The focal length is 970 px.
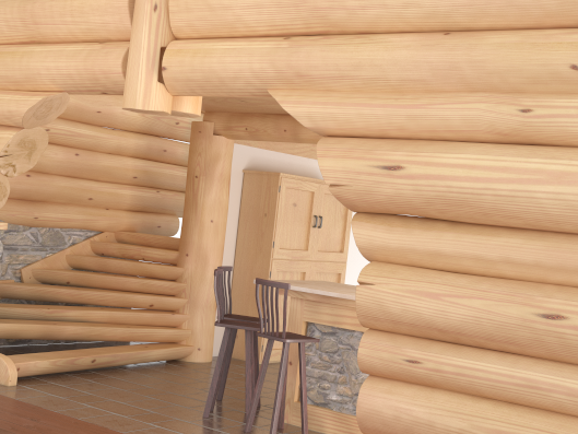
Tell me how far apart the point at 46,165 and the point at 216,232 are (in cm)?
218

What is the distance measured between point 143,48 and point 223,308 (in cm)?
258

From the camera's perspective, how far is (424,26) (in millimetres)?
6497

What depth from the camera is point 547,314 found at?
5.74 m

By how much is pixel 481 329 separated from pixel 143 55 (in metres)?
3.52

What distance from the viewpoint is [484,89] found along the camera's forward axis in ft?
20.3

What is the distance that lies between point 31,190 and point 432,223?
20.2 feet

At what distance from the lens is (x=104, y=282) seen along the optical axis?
37.9ft

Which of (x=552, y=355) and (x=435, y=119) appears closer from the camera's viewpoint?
(x=552, y=355)

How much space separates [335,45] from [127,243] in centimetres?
632

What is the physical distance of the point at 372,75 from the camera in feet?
21.6

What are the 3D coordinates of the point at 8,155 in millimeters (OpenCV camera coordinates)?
(-2635, -574, 9003)

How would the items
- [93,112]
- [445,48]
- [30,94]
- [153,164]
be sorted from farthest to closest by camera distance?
1. [153,164]
2. [93,112]
3. [30,94]
4. [445,48]

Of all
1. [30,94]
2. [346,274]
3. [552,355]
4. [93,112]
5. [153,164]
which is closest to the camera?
[552,355]

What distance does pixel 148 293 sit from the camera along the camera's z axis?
11.8 metres

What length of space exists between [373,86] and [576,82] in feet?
4.61

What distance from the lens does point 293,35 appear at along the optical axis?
7181 mm

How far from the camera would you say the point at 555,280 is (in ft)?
19.3

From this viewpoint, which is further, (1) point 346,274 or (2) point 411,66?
(1) point 346,274

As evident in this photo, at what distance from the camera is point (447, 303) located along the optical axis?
241 inches

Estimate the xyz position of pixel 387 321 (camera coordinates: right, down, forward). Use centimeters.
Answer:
(65, 69, 641)

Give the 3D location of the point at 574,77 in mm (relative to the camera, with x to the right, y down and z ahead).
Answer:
(1683, -826, 5794)
